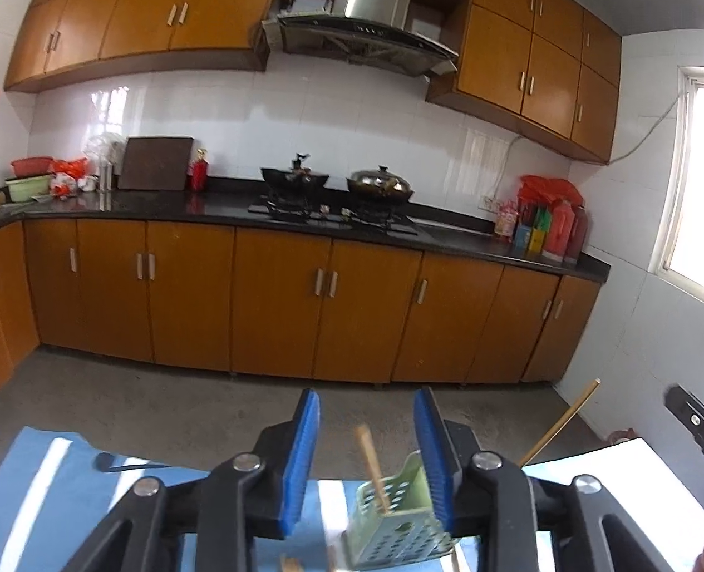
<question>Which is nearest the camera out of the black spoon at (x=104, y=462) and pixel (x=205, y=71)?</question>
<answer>the black spoon at (x=104, y=462)</answer>
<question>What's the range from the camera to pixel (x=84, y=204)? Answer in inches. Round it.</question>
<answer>46 in</answer>
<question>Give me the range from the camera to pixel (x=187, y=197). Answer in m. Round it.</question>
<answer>1.45 m</answer>
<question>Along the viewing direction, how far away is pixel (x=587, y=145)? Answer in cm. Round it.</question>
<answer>149 cm</answer>
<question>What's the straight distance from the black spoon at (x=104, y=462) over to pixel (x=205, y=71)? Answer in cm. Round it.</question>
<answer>184 cm</answer>
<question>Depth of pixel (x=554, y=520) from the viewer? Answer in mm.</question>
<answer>61 mm</answer>
